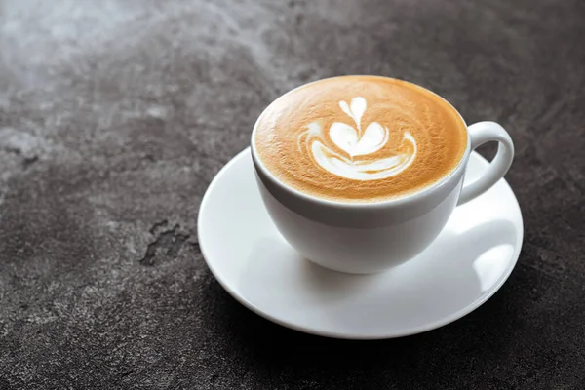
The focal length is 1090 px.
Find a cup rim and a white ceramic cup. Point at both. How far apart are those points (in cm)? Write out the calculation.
Cup rim: pixel (370, 203), depth ≈ 47.8 cm
White ceramic cup: pixel (377, 220), depth ≈ 48.0 cm
Difference in the image plane ≈ 0.8 cm
Depth difference = 48.0 - 47.8 = 0.2 cm
Distance = sqrt(difference in the image plane^2 + depth difference^2) = sqrt(0.8^2 + 0.2^2) = 0.8 cm
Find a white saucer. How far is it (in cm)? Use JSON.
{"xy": [356, 295], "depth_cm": 51.0}
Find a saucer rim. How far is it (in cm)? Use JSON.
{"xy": [355, 336], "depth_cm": 48.5}
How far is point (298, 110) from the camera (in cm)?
53.2
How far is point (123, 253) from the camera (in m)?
0.568
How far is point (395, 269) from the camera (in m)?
0.527
